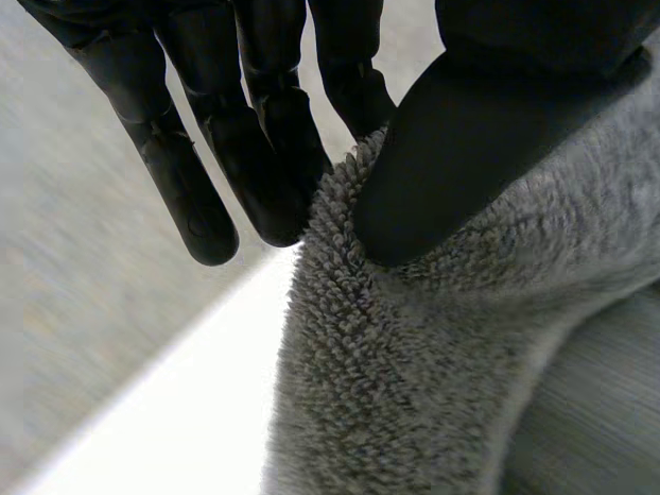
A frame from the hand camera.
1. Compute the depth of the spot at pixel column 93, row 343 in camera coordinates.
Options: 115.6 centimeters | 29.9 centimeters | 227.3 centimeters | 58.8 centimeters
58.8 centimeters
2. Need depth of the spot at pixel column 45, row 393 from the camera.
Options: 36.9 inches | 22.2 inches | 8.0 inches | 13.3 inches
22.2 inches
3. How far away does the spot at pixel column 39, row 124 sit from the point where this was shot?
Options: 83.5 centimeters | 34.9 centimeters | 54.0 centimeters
54.0 centimeters
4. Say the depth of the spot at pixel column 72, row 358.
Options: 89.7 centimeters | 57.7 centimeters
57.7 centimeters
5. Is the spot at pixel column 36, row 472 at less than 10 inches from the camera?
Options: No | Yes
No
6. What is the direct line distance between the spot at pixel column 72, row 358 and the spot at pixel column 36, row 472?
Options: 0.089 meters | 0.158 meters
0.158 meters
